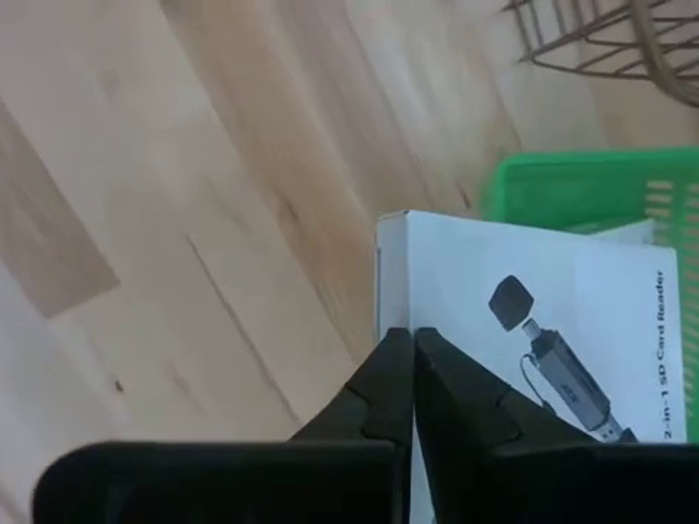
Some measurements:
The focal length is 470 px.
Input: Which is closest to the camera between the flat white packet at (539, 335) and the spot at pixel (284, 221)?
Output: The flat white packet at (539, 335).
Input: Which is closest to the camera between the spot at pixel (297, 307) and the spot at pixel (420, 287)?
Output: The spot at pixel (420, 287).
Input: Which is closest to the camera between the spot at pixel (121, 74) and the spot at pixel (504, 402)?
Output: The spot at pixel (504, 402).
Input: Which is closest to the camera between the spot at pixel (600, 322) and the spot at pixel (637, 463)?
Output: The spot at pixel (637, 463).
